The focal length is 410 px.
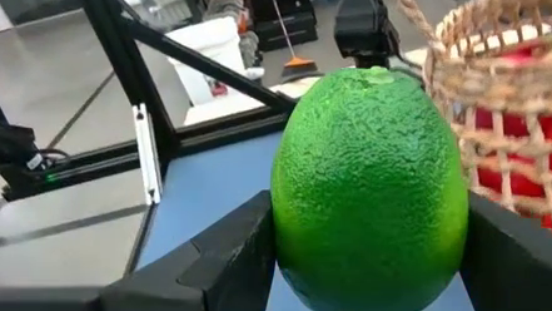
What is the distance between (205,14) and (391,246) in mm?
2693

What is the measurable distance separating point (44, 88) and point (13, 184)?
12.123 ft

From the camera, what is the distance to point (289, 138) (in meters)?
0.09

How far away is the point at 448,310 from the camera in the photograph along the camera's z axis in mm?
336

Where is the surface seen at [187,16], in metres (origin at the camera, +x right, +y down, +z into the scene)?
(-0.532, -0.841, 2.481)

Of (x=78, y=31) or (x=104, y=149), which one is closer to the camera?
(x=104, y=149)

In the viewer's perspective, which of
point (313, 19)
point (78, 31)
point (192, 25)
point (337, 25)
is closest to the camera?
point (337, 25)

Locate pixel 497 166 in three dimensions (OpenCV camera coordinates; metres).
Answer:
(0.145, 0.007, 0.250)

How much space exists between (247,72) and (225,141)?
208.5cm

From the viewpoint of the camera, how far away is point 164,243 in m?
0.51

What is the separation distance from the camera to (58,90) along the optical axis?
376.2 cm

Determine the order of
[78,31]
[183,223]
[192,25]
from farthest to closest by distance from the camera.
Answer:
[78,31]
[192,25]
[183,223]

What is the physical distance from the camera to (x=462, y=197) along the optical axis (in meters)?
0.08

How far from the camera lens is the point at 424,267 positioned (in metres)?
0.08

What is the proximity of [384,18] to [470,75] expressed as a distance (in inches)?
13.92

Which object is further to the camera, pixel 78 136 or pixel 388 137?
pixel 78 136

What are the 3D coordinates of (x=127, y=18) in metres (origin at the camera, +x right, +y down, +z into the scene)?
(-0.200, -0.186, 0.561)

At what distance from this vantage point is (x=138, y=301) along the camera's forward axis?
0.04 metres

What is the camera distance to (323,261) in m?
0.08

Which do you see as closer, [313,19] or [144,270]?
[144,270]

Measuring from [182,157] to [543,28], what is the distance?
539 mm

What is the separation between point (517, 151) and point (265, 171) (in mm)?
383

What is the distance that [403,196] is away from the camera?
74 mm
